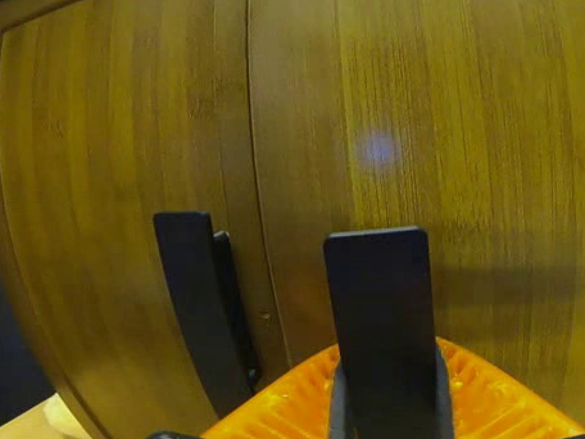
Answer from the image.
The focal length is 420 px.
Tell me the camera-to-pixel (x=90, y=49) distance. 21.4 centimeters
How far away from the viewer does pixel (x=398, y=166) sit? 16.8 centimeters
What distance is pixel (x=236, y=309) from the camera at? 20.1 centimeters
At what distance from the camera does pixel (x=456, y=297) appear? 18.0 centimeters
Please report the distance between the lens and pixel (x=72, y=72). 22.1 centimeters
